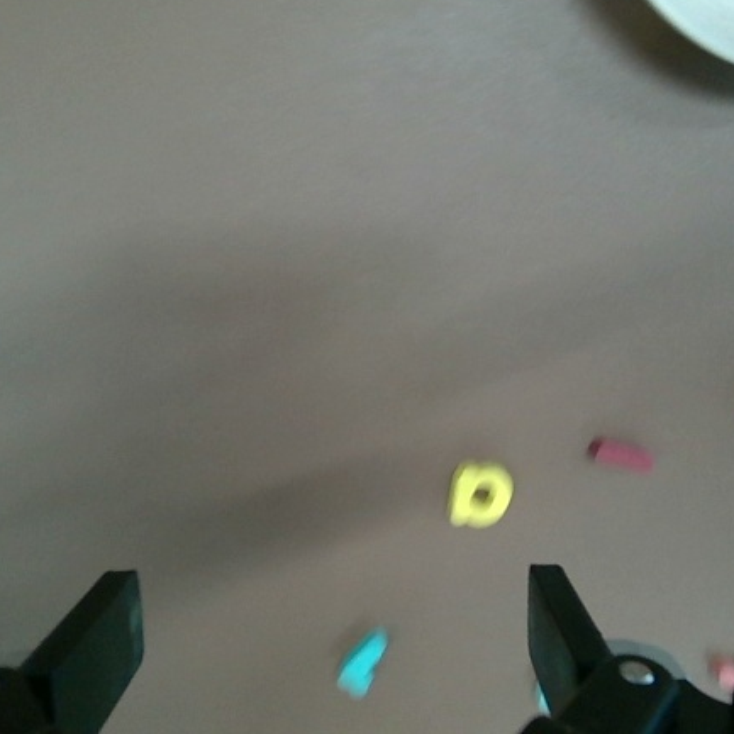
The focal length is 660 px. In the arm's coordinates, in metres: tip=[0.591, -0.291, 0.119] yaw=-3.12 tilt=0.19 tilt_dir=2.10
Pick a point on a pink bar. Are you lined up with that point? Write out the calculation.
Pink bar: pixel (609, 453)
Where the gripper would land: (328, 408)
Offset right in the image ≈ 0.125 m
Offset up in the image ≈ -0.027 m
Image right, in the arm's axes = (cos(yaw), sin(yaw)) = (cos(-3.12), sin(-3.12)) = (-1.000, -0.022)
Image up, in the arm's axes = (-sin(yaw), cos(yaw)) = (0.022, -1.000)
Move = offset right × image right + offset up × image up = 0.125 × (-1.000, -0.022) + (-0.027) × (0.022, -1.000) = (-0.126, 0.024) m
New position = tip + move = (0.591, -0.291) + (-0.126, 0.024) = (0.465, -0.267) m
Distance to move = √((-0.126)² + 0.024²) = 0.128 m
Lined up (within 0.02 m)? 0.128 ≥ 0.02, so no
